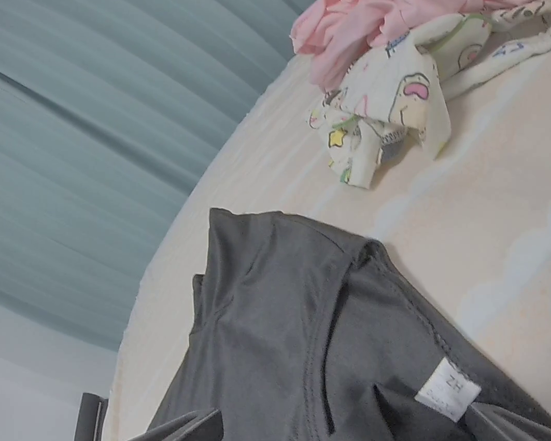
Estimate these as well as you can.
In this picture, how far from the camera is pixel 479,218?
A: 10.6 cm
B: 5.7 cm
A: 10.6 cm
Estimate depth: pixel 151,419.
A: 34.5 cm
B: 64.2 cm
A: 34.5 cm
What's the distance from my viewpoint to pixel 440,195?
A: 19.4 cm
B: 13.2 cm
B: 13.2 cm
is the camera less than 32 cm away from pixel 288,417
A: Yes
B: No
A: Yes
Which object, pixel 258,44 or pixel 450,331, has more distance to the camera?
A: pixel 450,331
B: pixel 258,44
B: pixel 258,44
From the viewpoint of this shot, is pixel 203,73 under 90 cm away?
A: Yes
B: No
B: No
